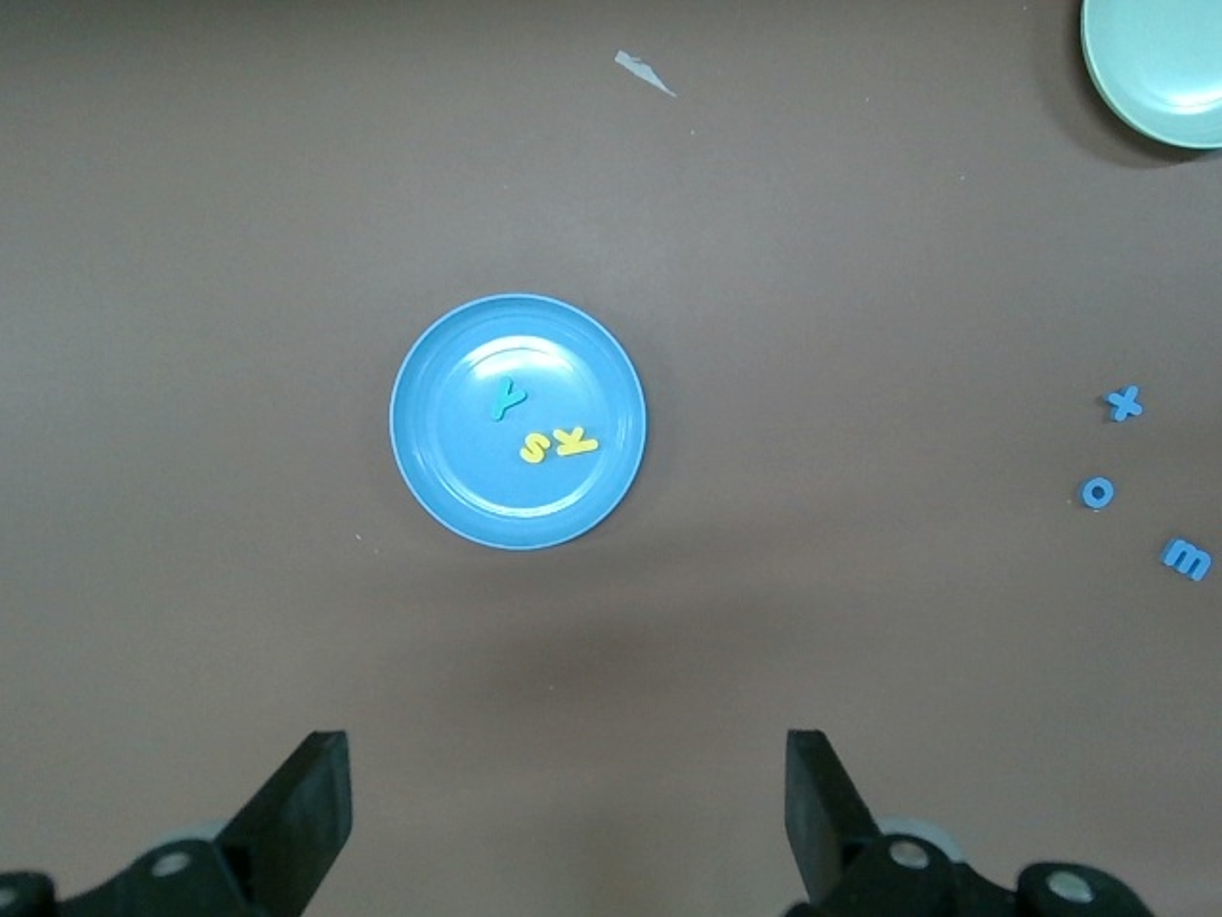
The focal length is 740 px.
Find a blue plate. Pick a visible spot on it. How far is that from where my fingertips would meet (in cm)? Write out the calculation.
Where the fingertips would meet: pixel (570, 746), depth ≈ 16.4 cm
Blue plate: pixel (445, 490), depth ≈ 58.8 cm
Ahead = object depth − fingertip depth = 58.8 − 16.4 = 42.4 cm
Right of the fingertips ≈ -12.6 cm
Down from the fingertips ≈ -4.4 cm
Distance = √(ahead² + right² + down²) = √(42.4² + (-12.6)² + (-4.4)²) = 44.5 cm
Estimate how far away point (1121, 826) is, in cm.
64.0
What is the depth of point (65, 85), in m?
0.560
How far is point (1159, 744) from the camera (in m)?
0.632
